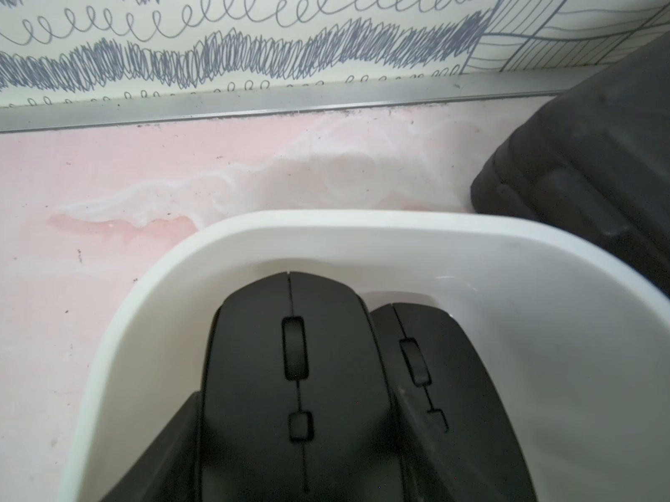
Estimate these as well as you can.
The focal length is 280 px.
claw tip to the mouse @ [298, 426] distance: 24 mm
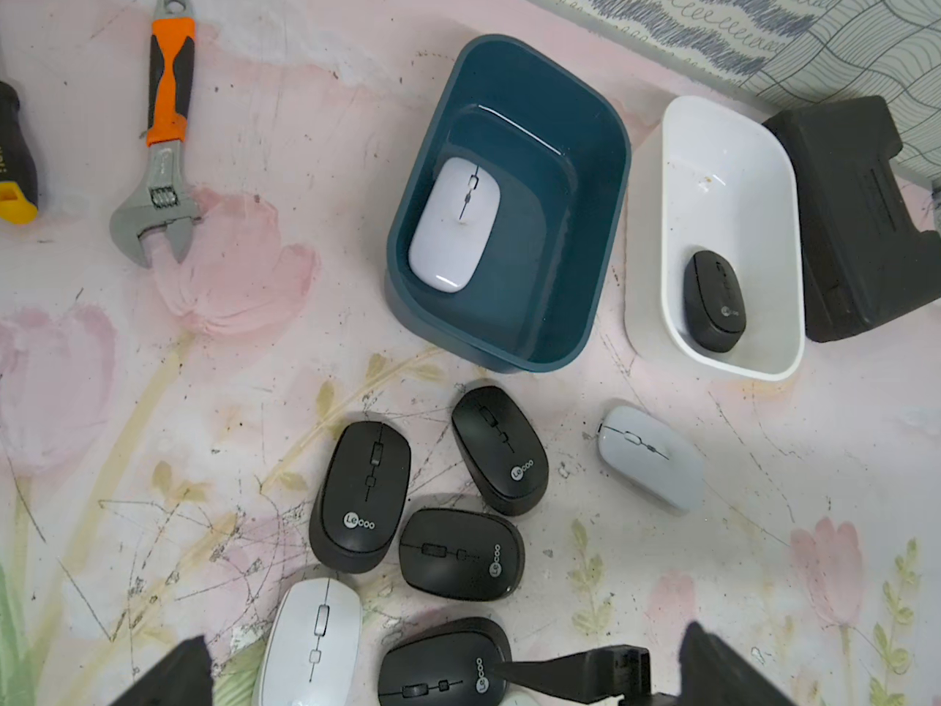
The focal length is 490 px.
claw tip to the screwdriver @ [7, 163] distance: 380 mm
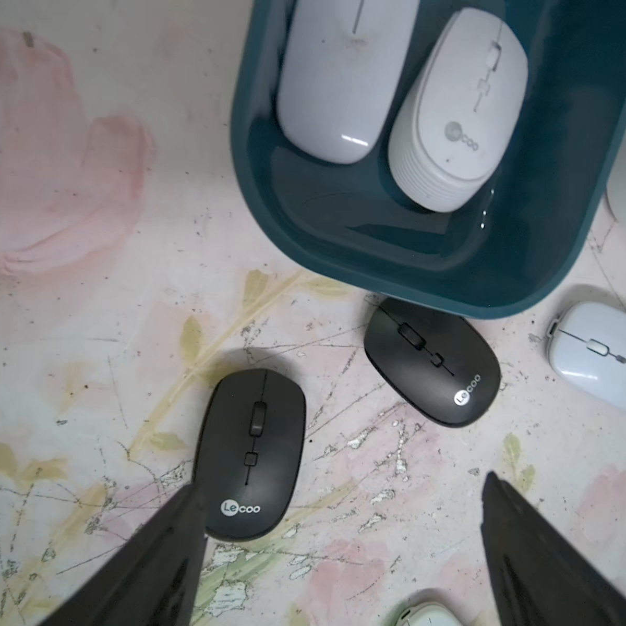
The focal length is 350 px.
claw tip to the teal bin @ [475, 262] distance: 156 mm
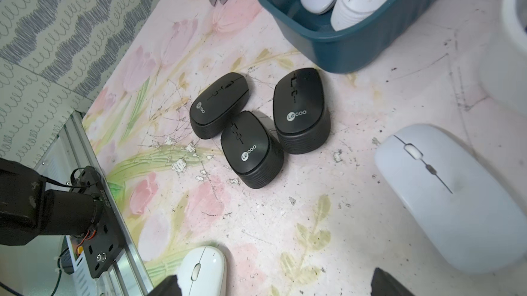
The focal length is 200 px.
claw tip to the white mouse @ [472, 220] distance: 141 mm
